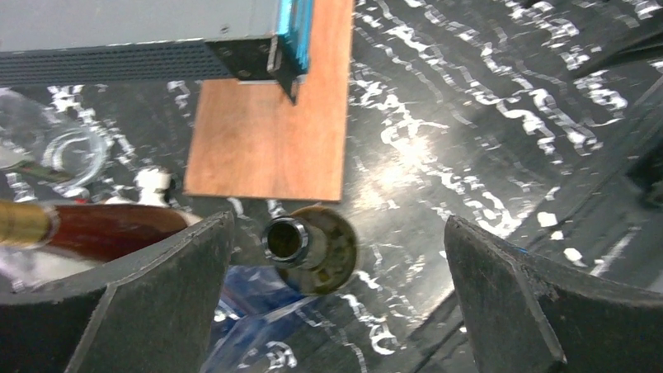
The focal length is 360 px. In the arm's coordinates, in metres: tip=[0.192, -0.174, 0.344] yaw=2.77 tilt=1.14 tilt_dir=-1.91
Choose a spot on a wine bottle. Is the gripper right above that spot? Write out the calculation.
Wine bottle: at (98, 232)
Where the gripper would land: (359, 258)
Error right in the image ≈ -0.198 m
Error up in the image ≈ 0.010 m
Image right, in the arm's axes = (cos(yaw), sin(yaw)) = (cos(2.77), sin(2.77)) = (-0.932, 0.363)
Image up, in the arm's axes = (-sin(yaw), cos(yaw)) = (-0.363, -0.932)
Move = error right × image right + error up × image up = -0.198 × (-0.932, 0.363) + 0.010 × (-0.363, -0.932) = (0.181, -0.081) m
Goal = tip + move = (0.192, -0.174) + (0.181, -0.081) = (0.373, -0.255) m
Distance to move = √(0.181² + (-0.081)²) = 0.198 m
Lined up (within 0.02 m)? 0.198 ≥ 0.02, so no
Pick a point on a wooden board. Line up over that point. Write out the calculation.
Wooden board: at (268, 144)
Where the gripper would land: (359, 258)
Error right in the image ≈ -0.127 m
Error up in the image ≈ 0.157 m
Image right, in the arm's axes = (cos(yaw), sin(yaw)) = (cos(2.77), sin(2.77)) = (-0.932, 0.363)
Image up, in the arm's axes = (-sin(yaw), cos(yaw)) = (-0.363, -0.932)
Move = error right × image right + error up × image up = -0.127 × (-0.932, 0.363) + 0.157 × (-0.363, -0.932) = (0.061, -0.192) m
Goal = tip + move = (0.192, -0.174) + (0.061, -0.192) = (0.253, -0.366) m
Distance to move = √(0.061² + (-0.192)²) = 0.201 m
Already lined up (within 0.02 m)? 0.201 ≥ 0.02, so no
